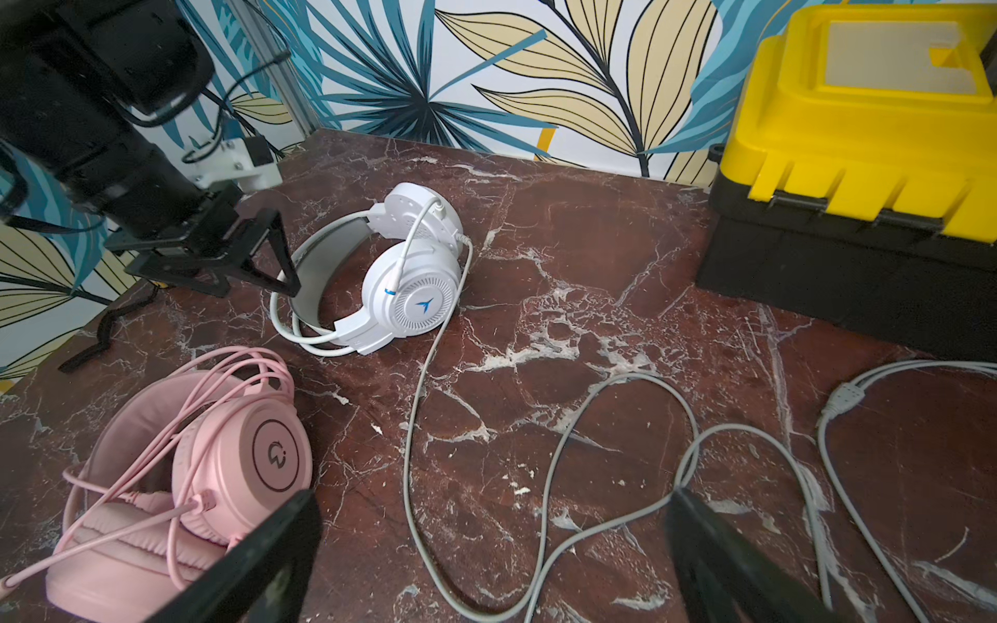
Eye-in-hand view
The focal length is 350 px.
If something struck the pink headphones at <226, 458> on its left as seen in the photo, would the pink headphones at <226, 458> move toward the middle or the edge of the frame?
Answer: the middle
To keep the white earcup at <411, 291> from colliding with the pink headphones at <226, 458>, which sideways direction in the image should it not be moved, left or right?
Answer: left
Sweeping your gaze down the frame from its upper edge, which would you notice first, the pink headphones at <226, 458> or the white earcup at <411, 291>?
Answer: the white earcup
